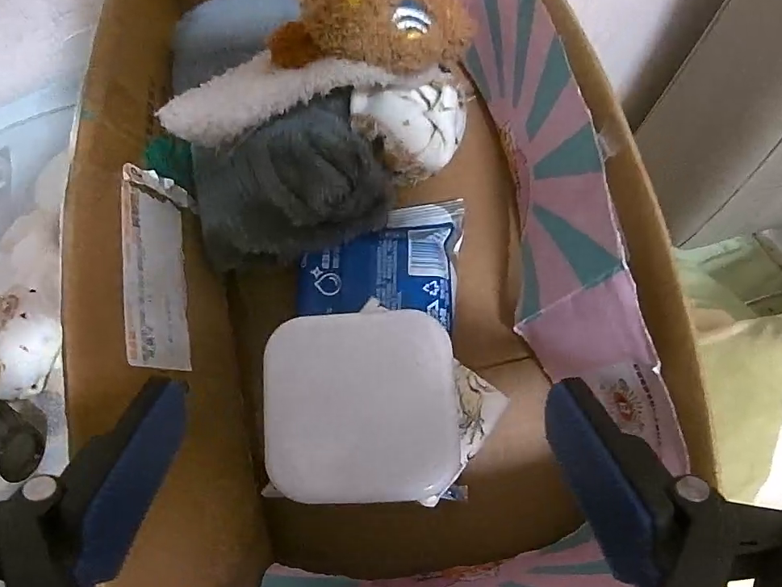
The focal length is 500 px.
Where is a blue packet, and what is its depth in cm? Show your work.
Pixel: (386, 265)
Opposite edges: (309, 254), (455, 267)
Size in pixels = sqrt((455 - 309)^2 + (267 - 254)^2) = 147 px
Real size: about 5.7 cm
Distance = focal length * real size / size in pixels = 500 * 5.7 / 147 = 19.4 cm
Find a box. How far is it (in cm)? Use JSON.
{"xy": [103, 152], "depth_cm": 14.2}
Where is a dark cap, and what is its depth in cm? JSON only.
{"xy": [6, 438], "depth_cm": 18.3}
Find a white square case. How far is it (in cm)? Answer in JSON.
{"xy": [357, 406], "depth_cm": 13.4}
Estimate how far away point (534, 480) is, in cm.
16.2
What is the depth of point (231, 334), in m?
0.200
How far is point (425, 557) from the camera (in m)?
0.160
